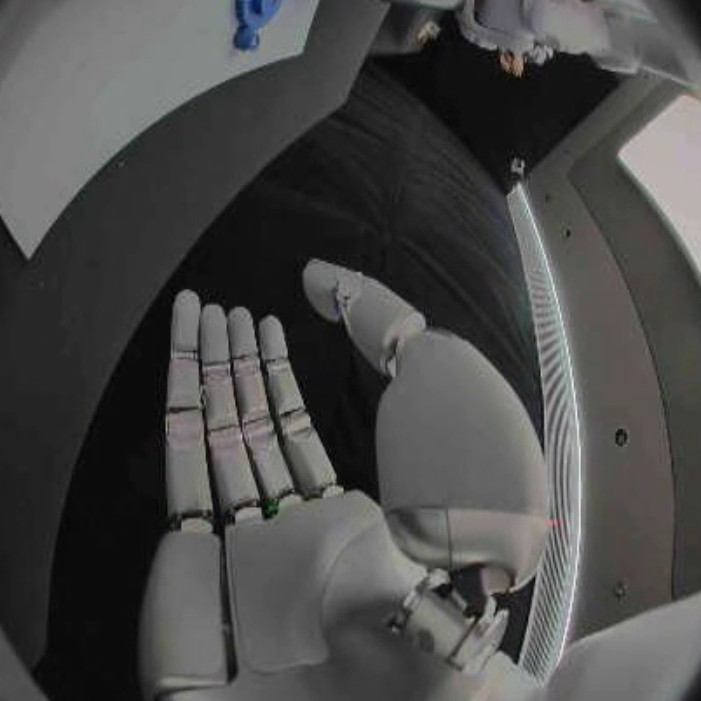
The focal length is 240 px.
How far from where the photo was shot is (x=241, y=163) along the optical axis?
1.010ft

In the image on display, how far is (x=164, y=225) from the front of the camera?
0.679 ft

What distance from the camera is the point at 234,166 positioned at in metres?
0.29

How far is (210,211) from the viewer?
0.975 feet

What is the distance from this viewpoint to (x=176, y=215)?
0.22 meters

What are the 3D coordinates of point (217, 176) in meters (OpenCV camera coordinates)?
(-0.186, -0.197, 0.264)

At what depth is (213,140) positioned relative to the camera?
21.1 cm

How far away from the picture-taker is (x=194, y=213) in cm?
25.7

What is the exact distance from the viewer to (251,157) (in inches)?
12.98

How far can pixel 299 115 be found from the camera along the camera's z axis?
40.3 centimetres
